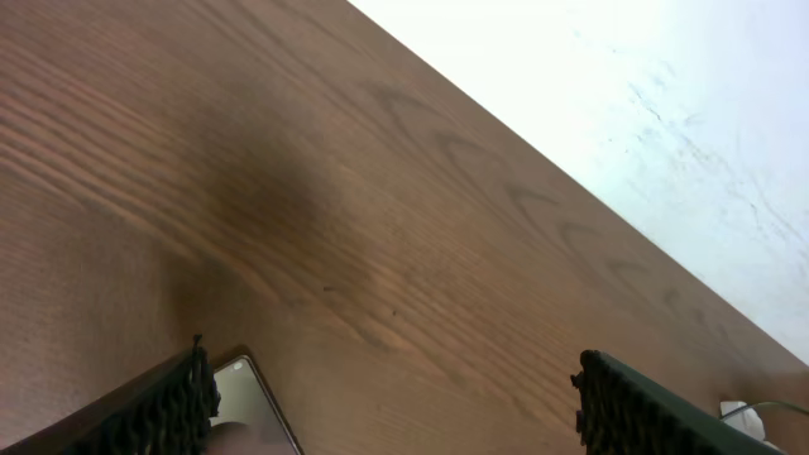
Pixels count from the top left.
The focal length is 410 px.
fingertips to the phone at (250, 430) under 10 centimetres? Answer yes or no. no
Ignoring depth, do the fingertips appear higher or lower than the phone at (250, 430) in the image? higher
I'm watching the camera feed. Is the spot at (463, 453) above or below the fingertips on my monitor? below
